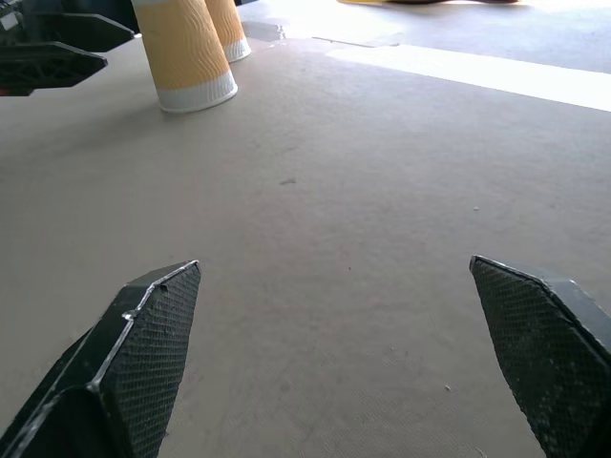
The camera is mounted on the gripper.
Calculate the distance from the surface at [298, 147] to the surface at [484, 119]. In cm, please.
12.3 cm
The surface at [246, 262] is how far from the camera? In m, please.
0.182 m
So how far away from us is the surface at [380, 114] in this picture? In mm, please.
276 mm
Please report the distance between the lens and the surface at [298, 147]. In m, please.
0.259 m
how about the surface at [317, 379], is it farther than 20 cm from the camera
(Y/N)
N
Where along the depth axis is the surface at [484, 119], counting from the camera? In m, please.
0.247 m
